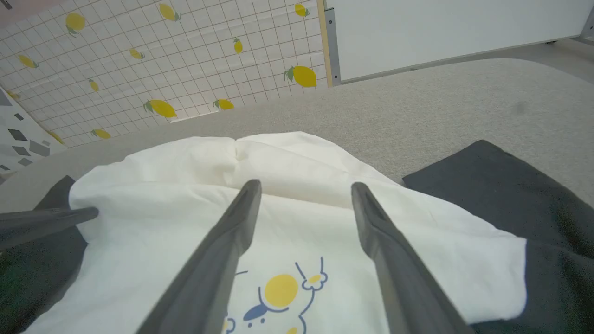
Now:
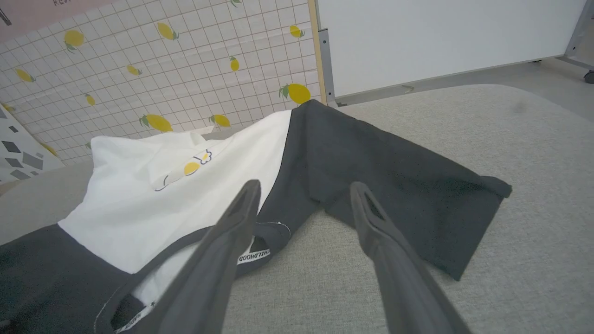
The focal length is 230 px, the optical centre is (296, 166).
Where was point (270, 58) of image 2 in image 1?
[275, 39]
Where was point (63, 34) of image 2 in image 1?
[64, 17]
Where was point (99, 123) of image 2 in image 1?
[103, 109]
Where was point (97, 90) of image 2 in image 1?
[100, 75]
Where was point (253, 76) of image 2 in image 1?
[257, 58]
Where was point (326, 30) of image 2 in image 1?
[332, 10]
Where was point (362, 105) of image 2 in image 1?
[372, 81]
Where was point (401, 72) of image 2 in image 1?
[409, 54]
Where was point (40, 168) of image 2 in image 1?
[46, 155]
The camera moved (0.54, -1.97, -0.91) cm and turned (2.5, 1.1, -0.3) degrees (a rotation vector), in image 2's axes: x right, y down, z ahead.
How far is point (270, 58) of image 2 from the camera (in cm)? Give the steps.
Same point in image 1: (275, 39)
Lens distortion: small
Without the rotation = (275, 39) rotated by (-2.5, -1.1, 0.3) degrees = (272, 51)
Disparity in y = 51 - 58 = -7 px, too small to triangulate
Estimated depth ≈ 79.7 cm
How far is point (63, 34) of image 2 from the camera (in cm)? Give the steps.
Same point in image 1: (64, 17)
Lens distortion: too large to triangulate
Estimated depth ≈ 71.3 cm
